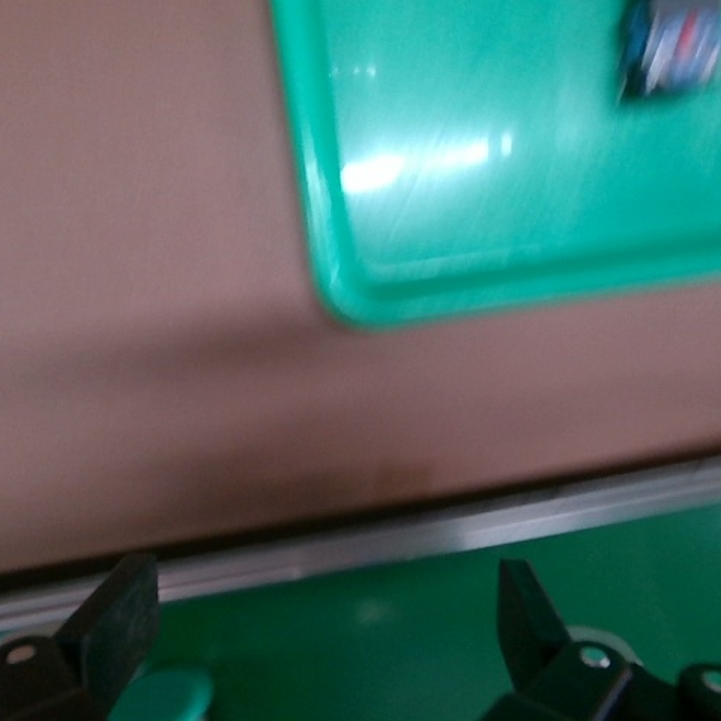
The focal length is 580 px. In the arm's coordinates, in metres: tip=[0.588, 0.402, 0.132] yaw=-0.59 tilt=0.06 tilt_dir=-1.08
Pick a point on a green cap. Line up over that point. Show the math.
Green cap: pixel (165, 699)
Spot straight below the gripper: (333, 441)
Error right in the picture ≈ -0.071 m
Error up in the picture ≈ -0.087 m
Picture right, in the arm's axes = (cos(yaw), sin(yaw)) = (cos(-0.59), sin(-0.59)) = (0.831, -0.556)
Picture up, in the arm's axes = (-sin(yaw), cos(yaw)) = (0.556, 0.831)
Move = error right × picture right + error up × picture up = -0.071 × (0.831, -0.556) + (-0.087) × (0.556, 0.831) = (-0.107, -0.033) m
Goal = tip + move = (0.588, 0.402) + (-0.107, -0.033) = (0.481, 0.369) m
Distance to move = √((-0.107)² + (-0.033)²) = 0.112 m
Lined up before moving (within 0.02 m)? 0.112 ≥ 0.02, so no
